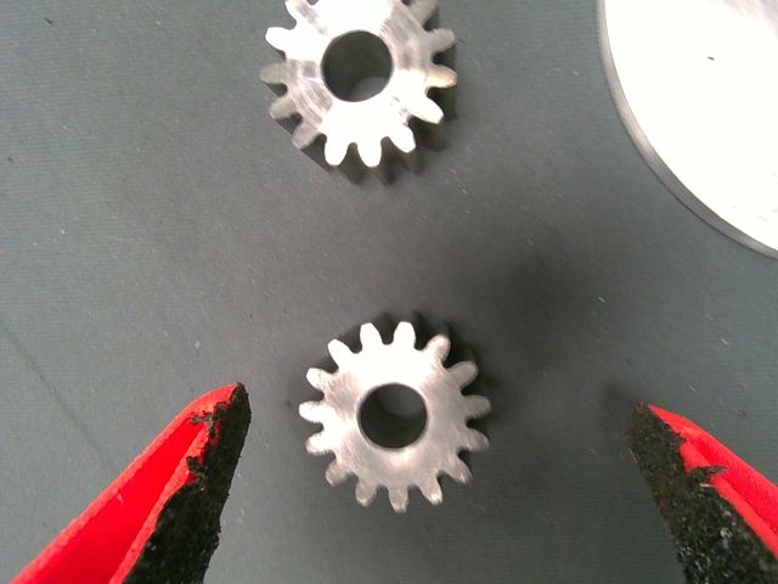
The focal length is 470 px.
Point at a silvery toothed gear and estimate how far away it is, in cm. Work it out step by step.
Position in the image: (379, 365)
Opposite edges: (323, 430), (485, 397)
Apparent span = √((485 − 323)² + (430 − 397)²) = 165 px
Real span ≈ 3.7 cm
Depth = focal length × real span ÷ apparent span = 470 × 3.7 ÷ 165 = 10.5 cm
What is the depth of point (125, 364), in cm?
13.4
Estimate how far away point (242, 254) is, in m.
0.129
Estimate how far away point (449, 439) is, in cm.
10.4
